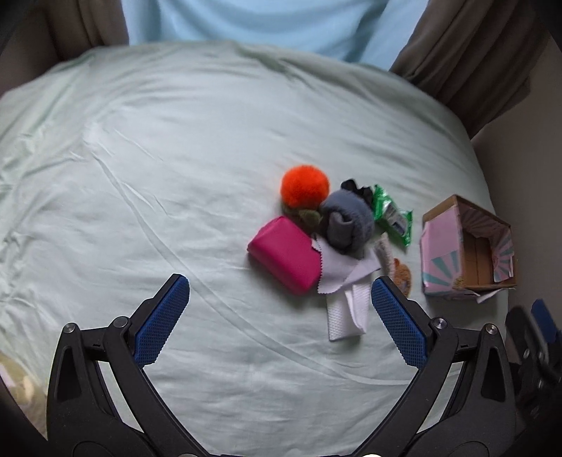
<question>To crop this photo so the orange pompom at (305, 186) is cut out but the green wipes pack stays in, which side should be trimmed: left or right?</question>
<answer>left</answer>
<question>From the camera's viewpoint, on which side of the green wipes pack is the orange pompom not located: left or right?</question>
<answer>right</answer>
